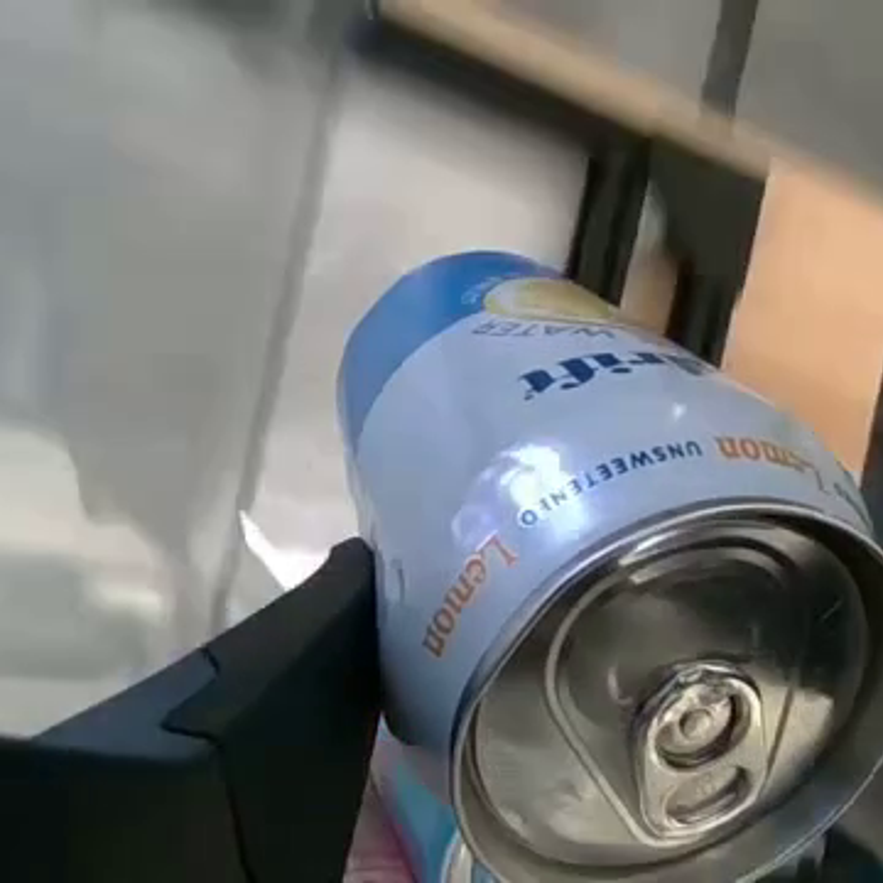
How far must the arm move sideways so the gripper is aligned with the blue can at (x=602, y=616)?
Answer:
Left: 0.5 centimeters
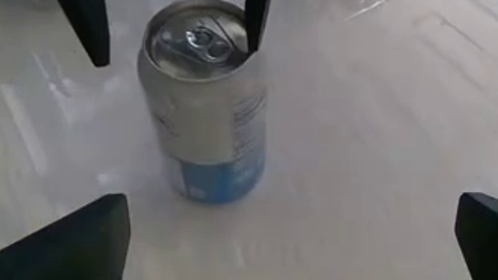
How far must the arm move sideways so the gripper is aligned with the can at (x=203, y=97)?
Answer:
Left: 3.4 centimeters
